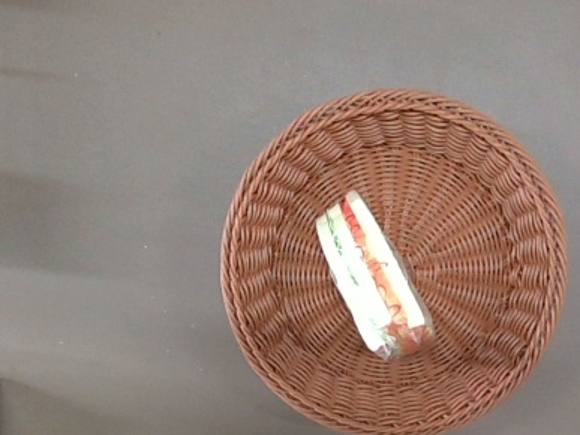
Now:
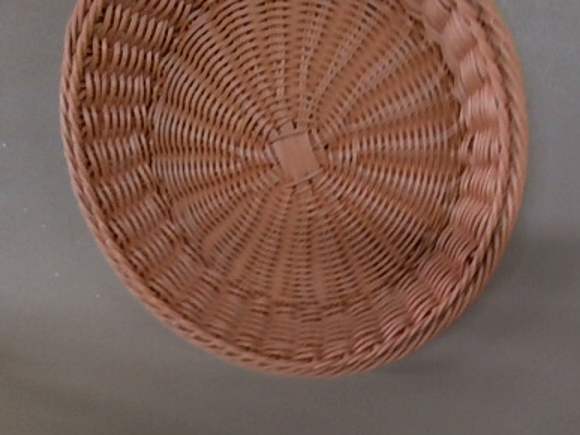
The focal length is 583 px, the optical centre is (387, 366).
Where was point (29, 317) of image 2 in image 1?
[133, 385]
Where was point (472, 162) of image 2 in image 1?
[521, 285]
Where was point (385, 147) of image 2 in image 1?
[458, 270]
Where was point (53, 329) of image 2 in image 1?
[153, 396]
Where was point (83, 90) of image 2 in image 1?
[245, 216]
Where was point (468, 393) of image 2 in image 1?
out of view
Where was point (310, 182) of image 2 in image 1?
hidden
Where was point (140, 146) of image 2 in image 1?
[267, 256]
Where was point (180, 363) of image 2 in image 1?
[264, 428]
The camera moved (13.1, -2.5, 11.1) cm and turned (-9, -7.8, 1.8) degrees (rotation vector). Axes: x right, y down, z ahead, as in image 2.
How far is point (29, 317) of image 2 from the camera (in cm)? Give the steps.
Same point in image 1: (133, 385)
Lens distortion: small
Corrected for the turn = (133, 385) rotated by (9, 7.8, -1.8) degrees = (221, 301)
Shift in x = 221 − 29 = 192 px
Pixels from centre = 221 − 387 = -166 px
Depth = (focal length × move right − pixels from centre × move ahead) ÷ shift = (583 × 13.1 − (-166) × 11.1) ÷ 192 = (7637.3 − (-1842.6)) ÷ 192 = 9479.9 ÷ 192 = 49.4 cm
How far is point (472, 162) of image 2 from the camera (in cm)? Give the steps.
Same point in image 1: (521, 285)
Lens distortion: small
Corrected for the turn = (521, 285) rotated by (9, 7.8, -1.8) degrees = (610, 177)
Shift in x = 610 − 472 = 138 px
Pixels from centre = 610 − 387 = 223 px
Depth = (focal length × move right − pixels from centre × move ahead) ÷ shift = (583 × 13.1 − 223 × 11.1) ÷ 138 = (7637.3 − 2475.3) ÷ 138 = 5162 ÷ 138 = 37.4 cm
